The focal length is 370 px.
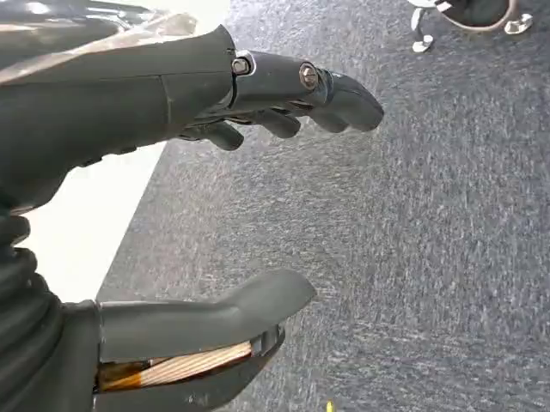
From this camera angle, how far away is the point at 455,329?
1.708 feet

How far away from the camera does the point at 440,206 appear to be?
2.025 feet

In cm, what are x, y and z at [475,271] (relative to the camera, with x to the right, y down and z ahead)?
(30.0, 9.8, 53.8)

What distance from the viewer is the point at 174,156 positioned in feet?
4.301

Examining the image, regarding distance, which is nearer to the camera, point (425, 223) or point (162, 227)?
point (425, 223)

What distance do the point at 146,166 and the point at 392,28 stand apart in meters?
1.028

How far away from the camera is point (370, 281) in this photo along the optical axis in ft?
2.089

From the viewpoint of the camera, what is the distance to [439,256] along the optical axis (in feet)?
1.904

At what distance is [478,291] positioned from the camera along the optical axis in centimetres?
52.4

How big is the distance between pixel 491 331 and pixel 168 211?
942mm

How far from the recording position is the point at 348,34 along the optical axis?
39.08 inches

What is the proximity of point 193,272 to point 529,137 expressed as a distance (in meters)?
0.784

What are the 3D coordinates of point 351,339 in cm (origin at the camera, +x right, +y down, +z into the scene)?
(12.8, 22.5, 61.4)

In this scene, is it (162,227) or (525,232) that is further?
(162,227)

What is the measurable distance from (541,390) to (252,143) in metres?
0.832

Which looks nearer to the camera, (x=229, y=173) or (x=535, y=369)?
(x=535, y=369)

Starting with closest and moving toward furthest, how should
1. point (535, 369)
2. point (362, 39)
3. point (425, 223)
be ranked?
point (535, 369) → point (425, 223) → point (362, 39)

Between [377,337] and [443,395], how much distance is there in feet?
0.403

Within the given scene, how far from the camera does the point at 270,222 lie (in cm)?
86.3

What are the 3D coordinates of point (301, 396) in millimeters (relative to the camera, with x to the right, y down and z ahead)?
(45, 328, 624)

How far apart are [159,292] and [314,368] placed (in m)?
0.546

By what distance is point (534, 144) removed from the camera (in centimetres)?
56.4

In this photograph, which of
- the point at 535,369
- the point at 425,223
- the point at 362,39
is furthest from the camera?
the point at 362,39
